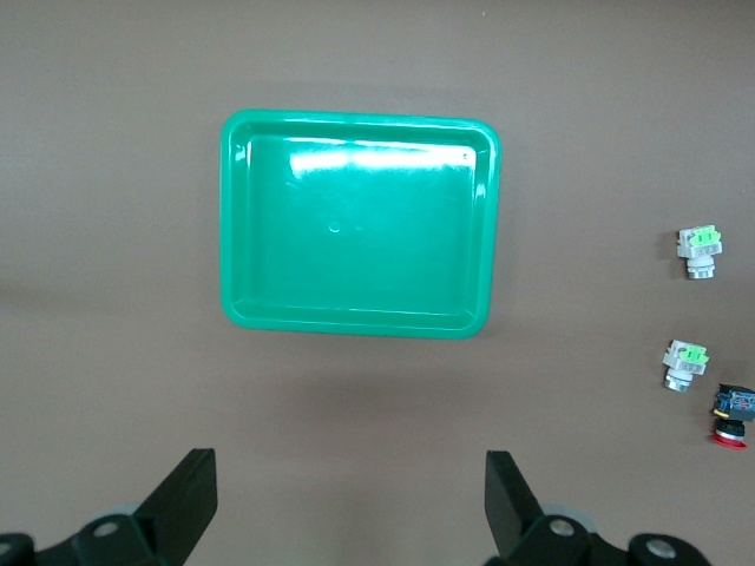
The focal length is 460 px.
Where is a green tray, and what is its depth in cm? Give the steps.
Position in the image: (360, 223)
Edge pixels: (219, 218), (495, 230)
Apparent span = √((495 − 219)² + (230 − 218)²) = 276 px
True span ≈ 33.4 cm
Distance = focal length × true span ÷ apparent span = 460 × 33.4 ÷ 276 = 55.7 cm
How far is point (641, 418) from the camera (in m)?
0.61
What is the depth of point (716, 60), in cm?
54.1
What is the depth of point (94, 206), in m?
0.58
